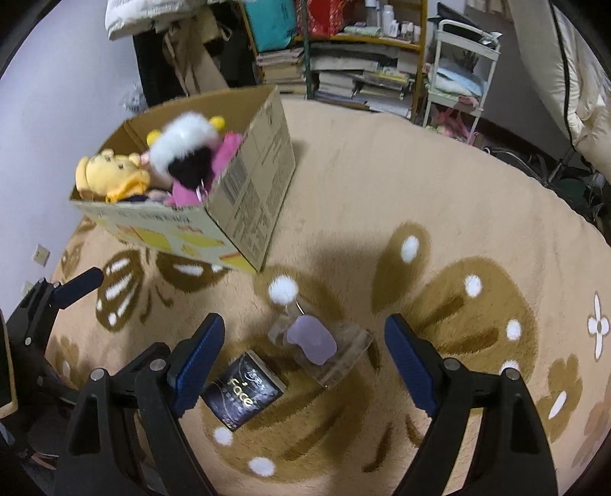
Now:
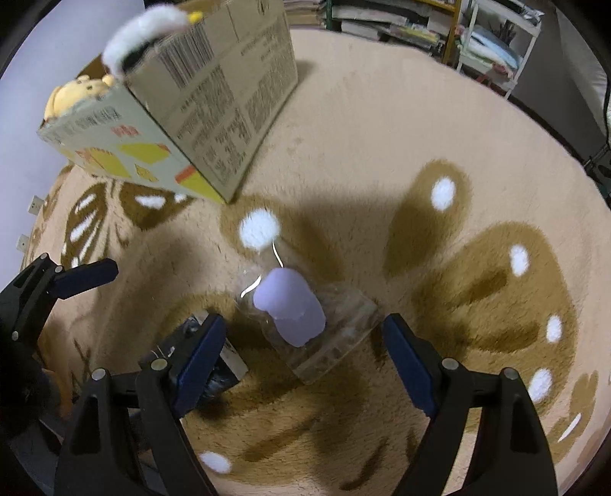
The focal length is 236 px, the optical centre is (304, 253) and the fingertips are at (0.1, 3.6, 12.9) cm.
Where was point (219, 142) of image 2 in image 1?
[253, 233]
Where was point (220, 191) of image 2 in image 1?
[254, 265]
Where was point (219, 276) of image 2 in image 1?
[258, 325]
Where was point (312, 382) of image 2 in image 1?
[332, 388]
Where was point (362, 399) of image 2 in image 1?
[368, 396]
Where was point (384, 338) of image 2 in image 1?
[384, 345]
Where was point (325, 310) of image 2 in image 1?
[335, 339]
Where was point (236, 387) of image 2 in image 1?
[278, 401]
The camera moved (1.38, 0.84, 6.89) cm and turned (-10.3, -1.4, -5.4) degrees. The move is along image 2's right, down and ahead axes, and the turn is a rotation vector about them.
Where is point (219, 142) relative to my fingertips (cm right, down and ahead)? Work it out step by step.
Match in image 1: (253, 233)
Lens distortion: too large to triangulate
Depth by eye ≈ 11.6 cm
Right of the camera ≈ -4.8 cm
Down from the camera ≈ -6.3 cm
Offset = (right, down, depth) - fingertips = (-4.8, -6.3, 11.6) - (0.1, 3.6, 12.9) = (-4.9, -9.9, -1.3) cm
Would closing now pinch that exact spot? no
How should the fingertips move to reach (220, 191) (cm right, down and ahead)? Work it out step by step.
Match in image 1: (254, 265)
Lens distortion: too large to triangulate
Depth by eye ≈ 13.6 cm
Right of the camera ≈ -5.2 cm
Down from the camera ≈ -3.8 cm
Offset = (right, down, depth) - fingertips = (-5.2, -3.8, 13.6) - (0.1, 3.6, 12.9) = (-5.3, -7.4, 0.7) cm
Would closing now pinch that exact spot? no
